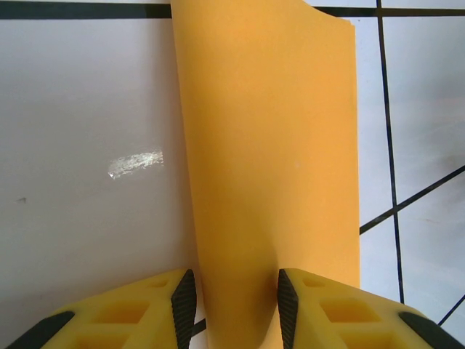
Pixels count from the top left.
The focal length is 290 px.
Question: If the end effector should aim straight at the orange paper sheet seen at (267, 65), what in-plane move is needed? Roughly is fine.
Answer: Right by 0.01m, then up by 0.06m.

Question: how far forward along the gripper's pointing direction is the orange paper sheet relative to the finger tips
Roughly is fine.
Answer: 0.03m.

